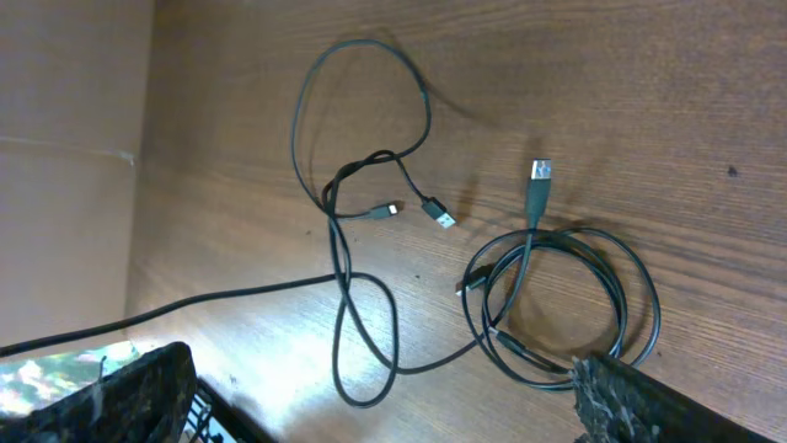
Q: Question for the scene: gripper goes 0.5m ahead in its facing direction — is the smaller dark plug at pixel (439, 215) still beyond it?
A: No.
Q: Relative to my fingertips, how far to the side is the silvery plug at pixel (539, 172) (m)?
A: 0.10m to the right.
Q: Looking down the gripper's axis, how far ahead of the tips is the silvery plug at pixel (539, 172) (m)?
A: 0.19m.
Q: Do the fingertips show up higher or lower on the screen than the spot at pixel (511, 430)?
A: Higher.
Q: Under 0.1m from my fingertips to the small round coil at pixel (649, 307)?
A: No.
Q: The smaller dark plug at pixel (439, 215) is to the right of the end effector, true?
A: Yes.
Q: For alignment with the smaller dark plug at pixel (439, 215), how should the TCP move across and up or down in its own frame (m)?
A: 0.04m to the right, 0.07m down.
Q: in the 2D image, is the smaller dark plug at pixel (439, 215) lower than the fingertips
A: No.
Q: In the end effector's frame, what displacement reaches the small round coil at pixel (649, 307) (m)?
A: 0.16m to the right, 0.08m down, 0.13m forward.
